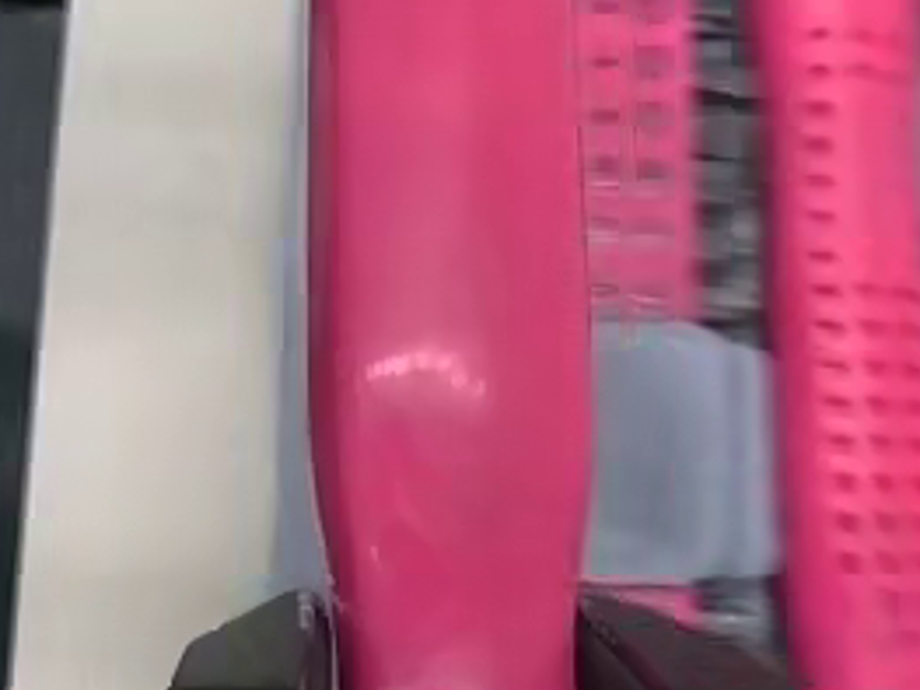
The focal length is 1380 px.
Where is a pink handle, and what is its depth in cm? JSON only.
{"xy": [446, 148], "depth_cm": 9.7}
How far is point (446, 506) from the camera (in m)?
0.09
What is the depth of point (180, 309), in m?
0.19
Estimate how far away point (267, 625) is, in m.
0.09
